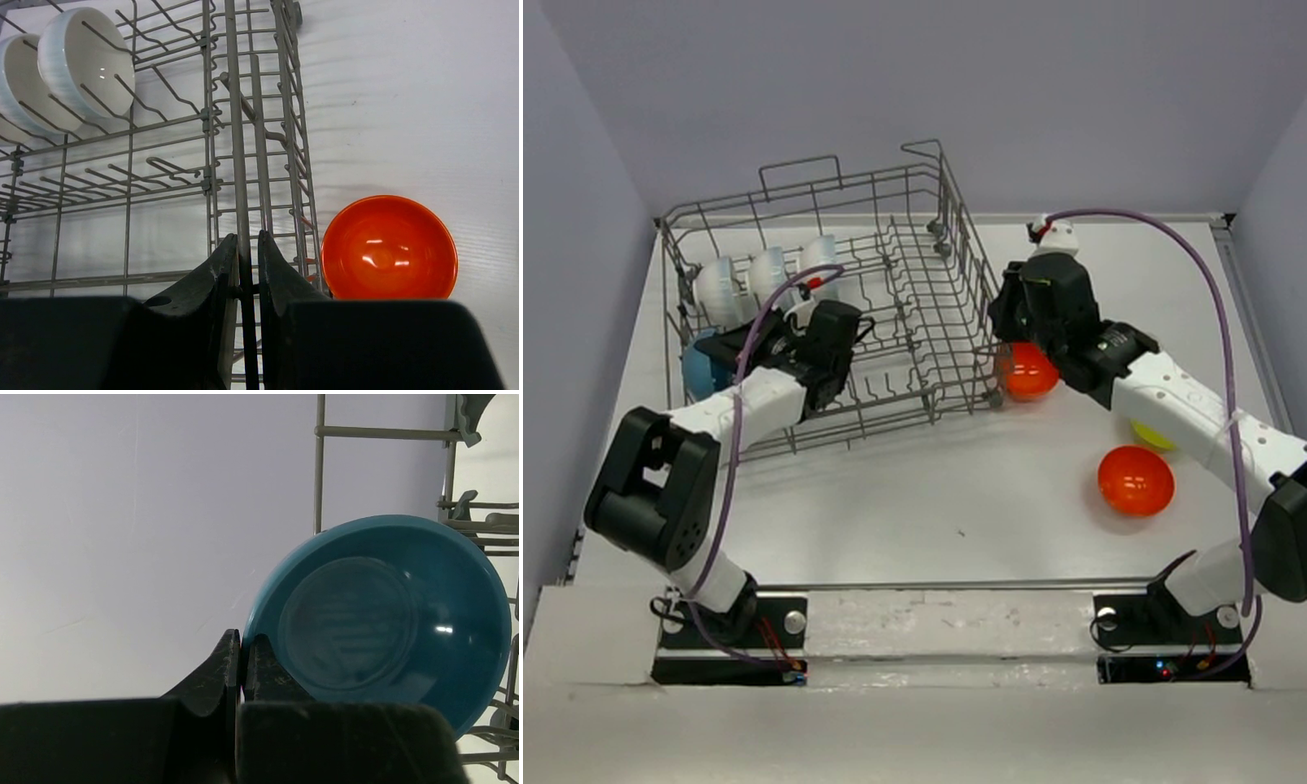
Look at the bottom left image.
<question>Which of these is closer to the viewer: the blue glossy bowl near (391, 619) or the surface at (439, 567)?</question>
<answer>The surface at (439, 567).</answer>
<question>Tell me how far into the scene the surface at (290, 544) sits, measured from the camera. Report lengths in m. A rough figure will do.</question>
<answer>About 0.38 m.</answer>
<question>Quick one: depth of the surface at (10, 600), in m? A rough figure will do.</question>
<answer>About 0.38 m.</answer>
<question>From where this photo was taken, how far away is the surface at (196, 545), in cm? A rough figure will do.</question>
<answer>About 37 cm.</answer>
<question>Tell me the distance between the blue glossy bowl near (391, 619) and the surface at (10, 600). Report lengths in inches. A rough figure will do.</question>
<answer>About 16 in.</answer>
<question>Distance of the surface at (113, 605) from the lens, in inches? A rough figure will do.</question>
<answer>About 15 in.</answer>
